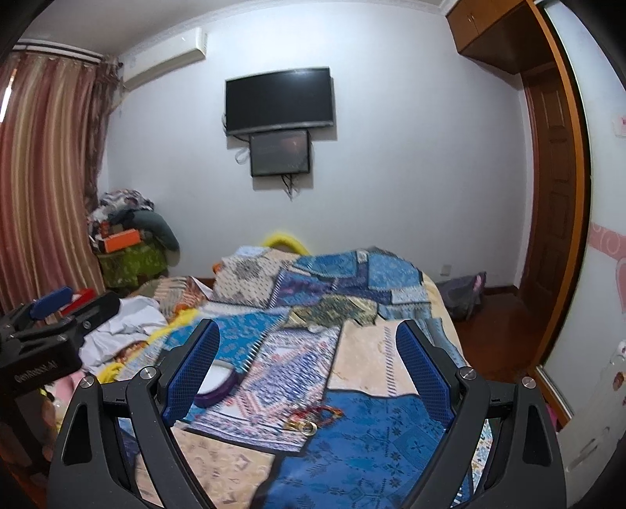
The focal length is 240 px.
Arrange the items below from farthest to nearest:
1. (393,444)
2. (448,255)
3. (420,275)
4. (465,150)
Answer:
(448,255)
(465,150)
(420,275)
(393,444)

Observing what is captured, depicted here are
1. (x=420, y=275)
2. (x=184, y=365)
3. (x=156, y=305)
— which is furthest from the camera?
(x=156, y=305)

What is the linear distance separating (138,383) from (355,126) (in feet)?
5.555

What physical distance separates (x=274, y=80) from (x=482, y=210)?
1.794 m

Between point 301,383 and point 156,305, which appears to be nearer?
point 301,383

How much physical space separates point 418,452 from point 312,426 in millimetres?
138

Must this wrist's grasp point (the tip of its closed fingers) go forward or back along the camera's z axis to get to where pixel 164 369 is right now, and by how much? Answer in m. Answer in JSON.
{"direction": "back", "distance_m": 0.056}

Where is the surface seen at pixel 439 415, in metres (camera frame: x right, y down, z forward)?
(0.051, 0.059, 0.066)

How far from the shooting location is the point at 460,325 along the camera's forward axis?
4.596 ft

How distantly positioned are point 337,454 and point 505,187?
2.138 meters

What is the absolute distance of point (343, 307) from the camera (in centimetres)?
65.5

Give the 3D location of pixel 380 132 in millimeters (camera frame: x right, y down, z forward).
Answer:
(509, -849, 1415)

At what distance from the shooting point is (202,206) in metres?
1.690

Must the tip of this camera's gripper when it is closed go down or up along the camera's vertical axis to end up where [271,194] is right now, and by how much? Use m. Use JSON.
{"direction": "up", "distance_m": 0.481}

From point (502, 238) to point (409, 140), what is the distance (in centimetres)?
114.6

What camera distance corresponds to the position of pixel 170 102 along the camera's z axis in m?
1.440

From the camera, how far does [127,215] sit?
1.381m

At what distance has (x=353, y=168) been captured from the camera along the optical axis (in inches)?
59.66

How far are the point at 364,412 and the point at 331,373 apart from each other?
0.098m

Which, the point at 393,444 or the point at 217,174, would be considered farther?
the point at 217,174

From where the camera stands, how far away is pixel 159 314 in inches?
36.32

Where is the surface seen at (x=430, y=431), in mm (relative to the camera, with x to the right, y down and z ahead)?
(161, 220, 220)

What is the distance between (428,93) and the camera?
4.167 ft

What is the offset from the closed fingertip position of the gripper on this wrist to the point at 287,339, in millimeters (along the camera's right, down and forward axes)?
(-39, 136, 372)

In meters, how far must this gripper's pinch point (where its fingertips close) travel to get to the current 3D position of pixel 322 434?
0.202

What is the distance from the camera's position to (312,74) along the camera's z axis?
1.265m

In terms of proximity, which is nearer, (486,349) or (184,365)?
(184,365)
